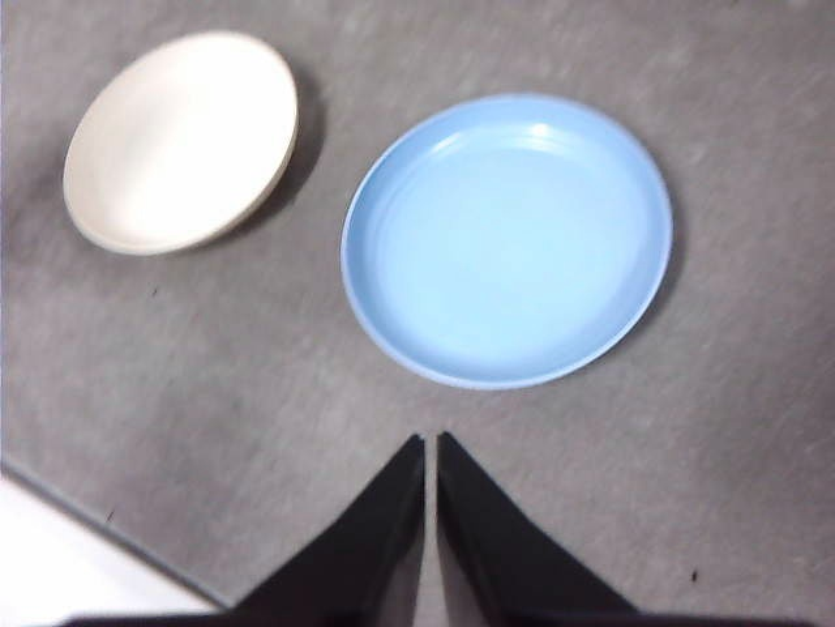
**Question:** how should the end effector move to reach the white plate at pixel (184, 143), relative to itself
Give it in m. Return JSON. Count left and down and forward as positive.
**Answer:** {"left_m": 0.196, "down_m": -0.026, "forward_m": 0.390}

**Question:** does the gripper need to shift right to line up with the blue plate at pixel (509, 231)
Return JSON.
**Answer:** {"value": true}

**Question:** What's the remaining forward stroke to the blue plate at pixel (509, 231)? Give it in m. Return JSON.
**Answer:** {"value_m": 0.271}

